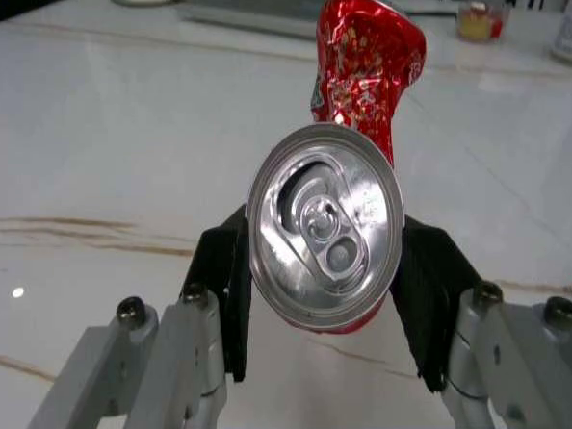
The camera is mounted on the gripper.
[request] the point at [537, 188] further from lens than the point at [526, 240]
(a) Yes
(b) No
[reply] a
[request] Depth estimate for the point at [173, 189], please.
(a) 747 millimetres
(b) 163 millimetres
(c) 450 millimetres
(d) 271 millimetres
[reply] d
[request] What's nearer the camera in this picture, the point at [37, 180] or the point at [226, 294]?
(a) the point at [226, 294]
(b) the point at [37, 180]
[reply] a
